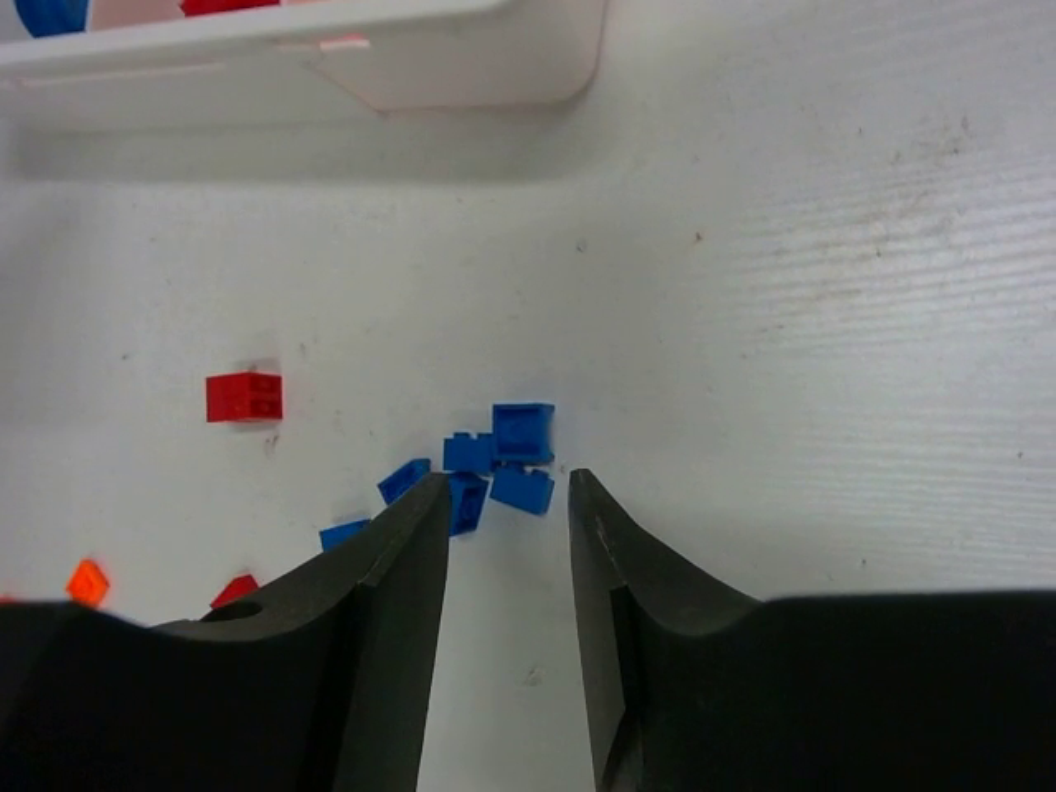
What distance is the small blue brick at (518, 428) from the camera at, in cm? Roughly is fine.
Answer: 18 centimetres.
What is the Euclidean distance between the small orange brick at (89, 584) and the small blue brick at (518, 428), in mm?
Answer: 202 millimetres.
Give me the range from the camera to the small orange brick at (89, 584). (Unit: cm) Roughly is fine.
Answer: 26 centimetres.
